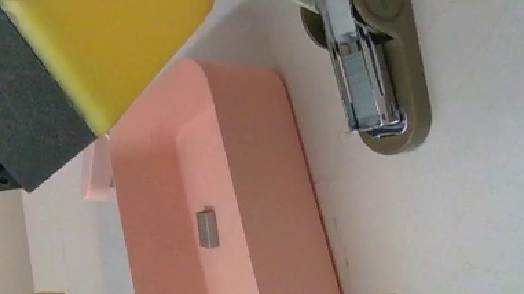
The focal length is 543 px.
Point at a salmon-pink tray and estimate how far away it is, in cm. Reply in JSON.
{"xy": [297, 193], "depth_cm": 22.5}
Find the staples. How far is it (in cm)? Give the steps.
Position in the image: (205, 228)
Endpoints: (204, 209), (210, 247)
Size in pixels = sqrt((210 - 204)^2 + (247 - 209)^2) = 38 px
Physical size: about 2.2 cm
Distance from the camera = focal length * physical size / size in pixels = 543 * 2.2 / 38 = 31.4 cm
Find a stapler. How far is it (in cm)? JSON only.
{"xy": [390, 69], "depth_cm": 18.0}
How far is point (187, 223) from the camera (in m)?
0.33
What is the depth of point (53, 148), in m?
0.12
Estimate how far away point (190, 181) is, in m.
0.33
